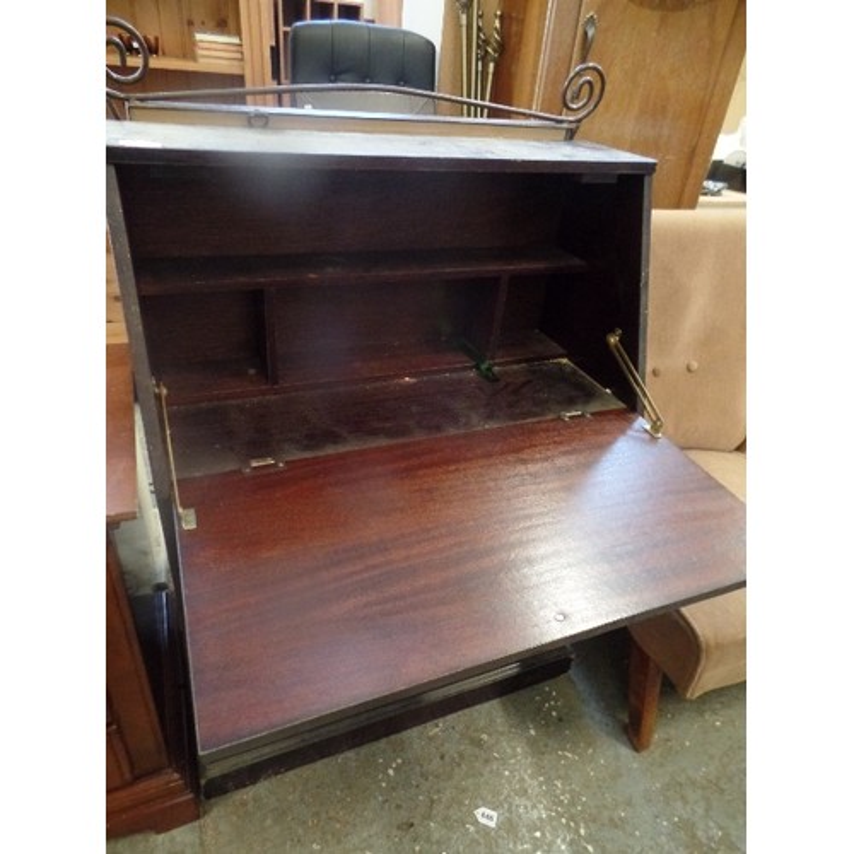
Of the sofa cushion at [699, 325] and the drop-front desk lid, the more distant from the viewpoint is the sofa cushion.
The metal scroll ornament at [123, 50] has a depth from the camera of 41.8 inches.
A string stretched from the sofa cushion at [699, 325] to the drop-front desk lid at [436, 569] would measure 35.1 inches.
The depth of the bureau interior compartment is 51.3 inches.
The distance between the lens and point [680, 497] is 42.8 inches.
